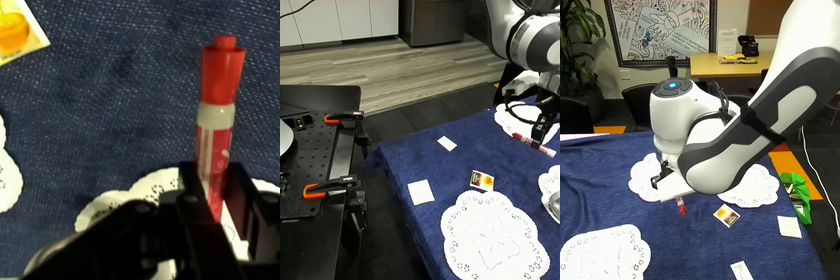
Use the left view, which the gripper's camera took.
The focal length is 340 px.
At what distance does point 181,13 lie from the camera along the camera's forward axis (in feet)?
0.714

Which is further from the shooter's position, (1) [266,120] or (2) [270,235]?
(1) [266,120]

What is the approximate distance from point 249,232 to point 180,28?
144mm

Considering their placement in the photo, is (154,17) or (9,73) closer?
(154,17)

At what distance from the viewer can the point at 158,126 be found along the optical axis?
261 millimetres

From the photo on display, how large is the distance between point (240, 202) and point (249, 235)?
0.013 meters

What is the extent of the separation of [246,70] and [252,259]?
149mm

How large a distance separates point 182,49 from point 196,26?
0.056ft

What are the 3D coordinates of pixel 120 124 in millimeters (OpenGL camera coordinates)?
(-15, 12, -261)

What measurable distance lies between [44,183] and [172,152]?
11.4 centimetres

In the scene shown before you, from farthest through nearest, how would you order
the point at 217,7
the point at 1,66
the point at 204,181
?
the point at 1,66, the point at 217,7, the point at 204,181

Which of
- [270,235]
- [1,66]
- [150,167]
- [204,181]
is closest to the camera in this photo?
[270,235]

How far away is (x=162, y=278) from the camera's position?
0.811 ft

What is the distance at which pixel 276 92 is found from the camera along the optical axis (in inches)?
9.62

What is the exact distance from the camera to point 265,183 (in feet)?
0.939

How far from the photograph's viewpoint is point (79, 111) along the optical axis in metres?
0.254

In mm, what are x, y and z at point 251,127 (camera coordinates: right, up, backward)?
(87, 9, -261)

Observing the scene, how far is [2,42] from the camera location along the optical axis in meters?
0.228

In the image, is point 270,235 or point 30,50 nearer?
point 270,235

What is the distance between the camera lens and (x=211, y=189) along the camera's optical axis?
0.160 m

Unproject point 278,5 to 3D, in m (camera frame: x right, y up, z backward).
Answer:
(0.088, 0.085, -0.215)

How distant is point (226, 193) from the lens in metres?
0.158

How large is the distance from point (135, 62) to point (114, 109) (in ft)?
0.130
